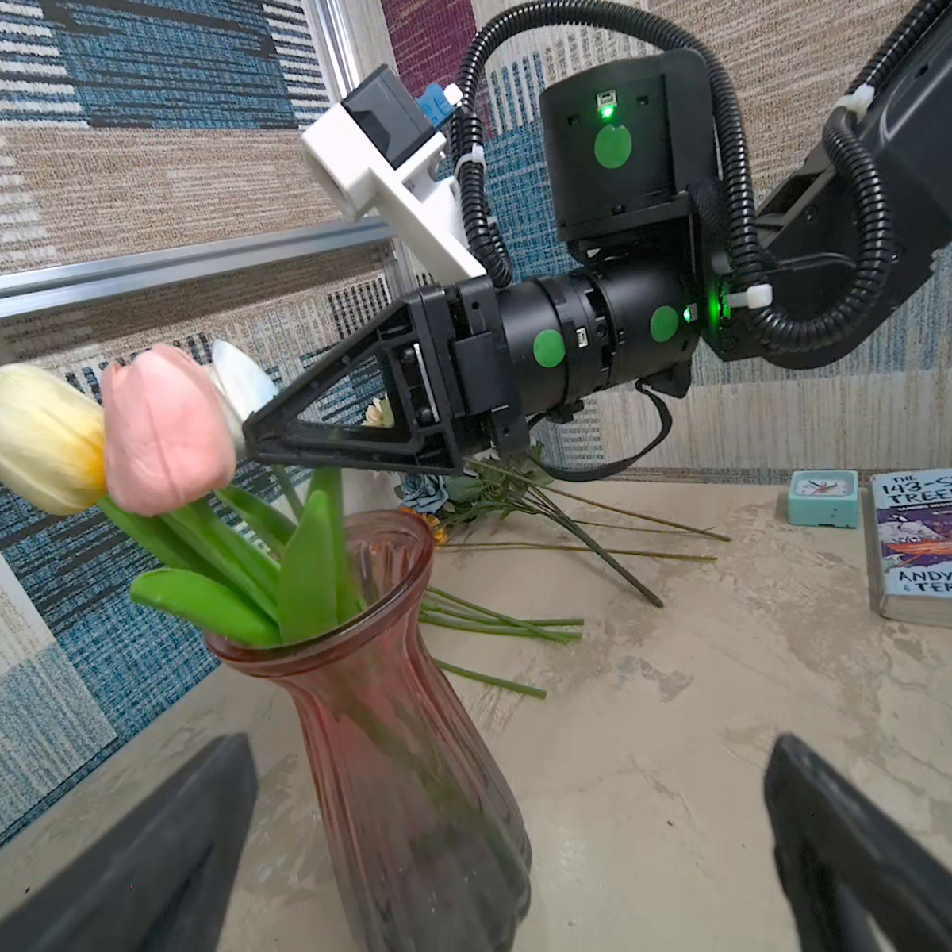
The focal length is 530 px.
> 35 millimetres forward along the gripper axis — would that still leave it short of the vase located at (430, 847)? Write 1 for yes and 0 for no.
1
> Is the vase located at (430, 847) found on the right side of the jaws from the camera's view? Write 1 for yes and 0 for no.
0
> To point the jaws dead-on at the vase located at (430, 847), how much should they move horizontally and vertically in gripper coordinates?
32 millimetres left, 171 millimetres down
